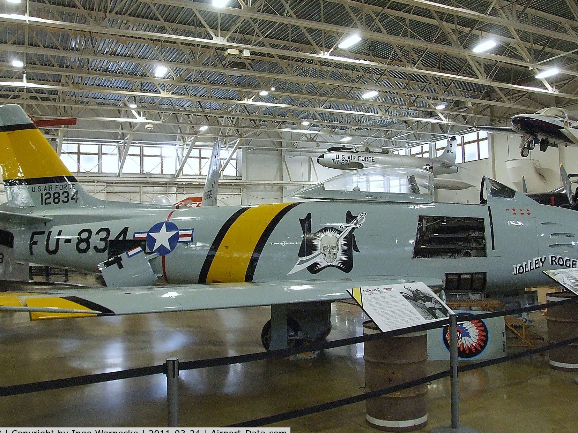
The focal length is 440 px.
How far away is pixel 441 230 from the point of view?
19.6ft

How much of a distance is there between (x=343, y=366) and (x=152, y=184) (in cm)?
2440

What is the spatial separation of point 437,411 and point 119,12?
13675 mm

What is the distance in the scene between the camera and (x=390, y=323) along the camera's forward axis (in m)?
3.42

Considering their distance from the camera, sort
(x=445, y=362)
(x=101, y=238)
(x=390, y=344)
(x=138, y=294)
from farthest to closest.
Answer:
(x=101, y=238), (x=445, y=362), (x=138, y=294), (x=390, y=344)

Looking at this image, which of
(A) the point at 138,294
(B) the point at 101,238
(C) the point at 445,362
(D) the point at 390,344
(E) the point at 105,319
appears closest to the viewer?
(D) the point at 390,344

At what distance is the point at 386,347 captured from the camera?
3796mm

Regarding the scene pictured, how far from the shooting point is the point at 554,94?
16677 mm

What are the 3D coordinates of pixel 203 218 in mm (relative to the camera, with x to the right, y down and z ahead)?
(-1259, 28, 6544)

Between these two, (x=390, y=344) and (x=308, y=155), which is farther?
(x=308, y=155)

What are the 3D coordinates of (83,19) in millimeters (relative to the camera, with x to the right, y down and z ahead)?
(-6209, -5969, 13473)

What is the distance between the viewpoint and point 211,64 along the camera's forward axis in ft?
59.5

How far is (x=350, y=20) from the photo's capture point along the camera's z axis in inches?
559

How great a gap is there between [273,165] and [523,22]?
19189mm

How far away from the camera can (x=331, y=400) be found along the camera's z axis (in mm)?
4520

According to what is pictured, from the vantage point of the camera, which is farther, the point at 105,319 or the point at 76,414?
the point at 105,319

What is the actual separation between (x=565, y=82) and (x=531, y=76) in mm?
1582

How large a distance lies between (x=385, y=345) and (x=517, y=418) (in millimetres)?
1364

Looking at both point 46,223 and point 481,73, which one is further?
point 481,73

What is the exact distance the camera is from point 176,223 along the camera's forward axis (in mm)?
6582

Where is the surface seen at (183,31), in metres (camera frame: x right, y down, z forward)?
(-3.45, -6.02, 14.44)

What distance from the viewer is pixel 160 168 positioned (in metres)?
28.7

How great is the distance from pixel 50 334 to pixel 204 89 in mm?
15983
